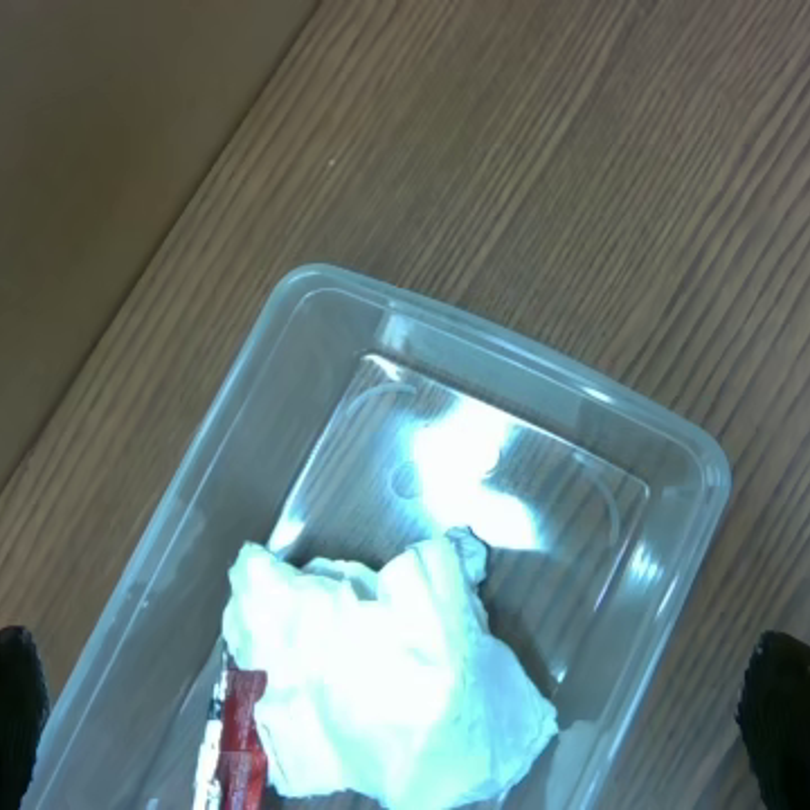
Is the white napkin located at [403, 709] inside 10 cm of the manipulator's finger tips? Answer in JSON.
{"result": false}

